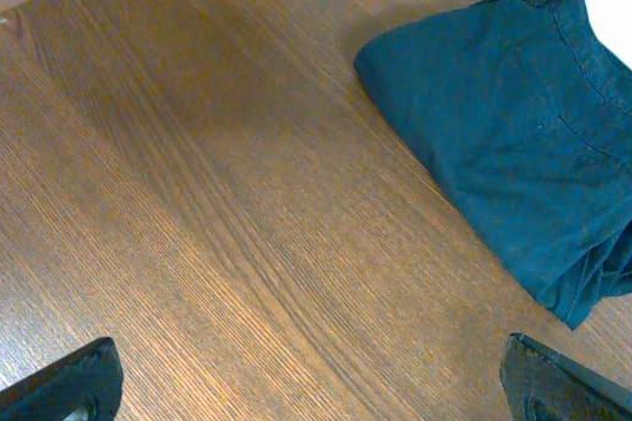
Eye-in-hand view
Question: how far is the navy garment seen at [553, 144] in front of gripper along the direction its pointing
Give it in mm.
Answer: 245 millimetres.

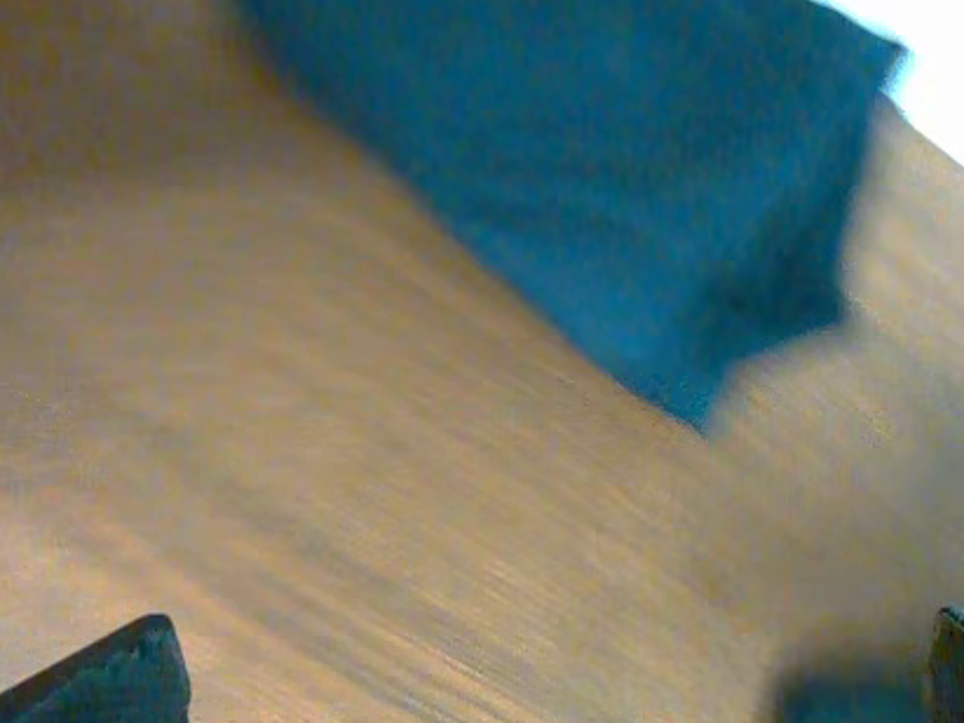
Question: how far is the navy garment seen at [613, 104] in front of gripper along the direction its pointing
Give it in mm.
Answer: 277 millimetres.

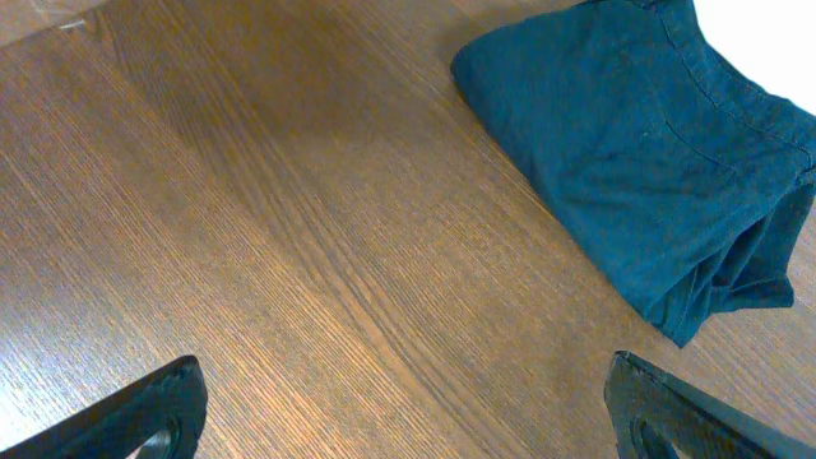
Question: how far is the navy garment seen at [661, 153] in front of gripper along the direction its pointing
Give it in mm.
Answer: 244 millimetres.

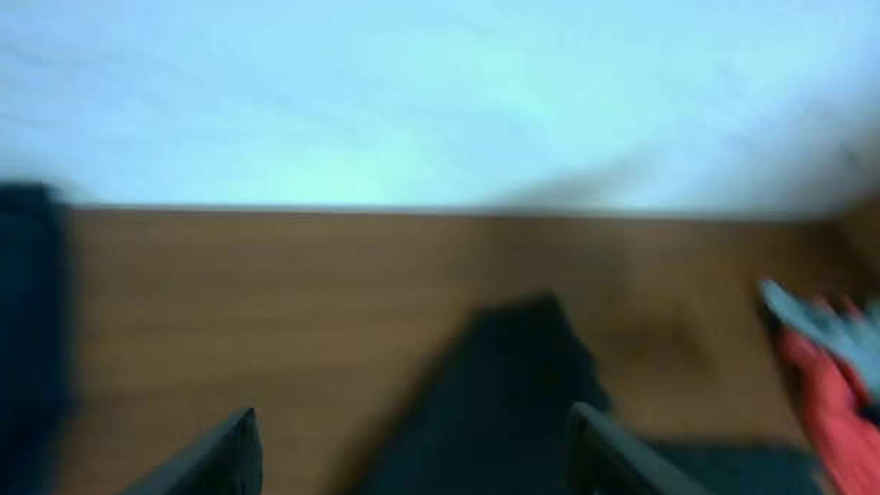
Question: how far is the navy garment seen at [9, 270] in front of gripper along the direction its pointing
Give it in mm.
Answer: 180 millimetres.

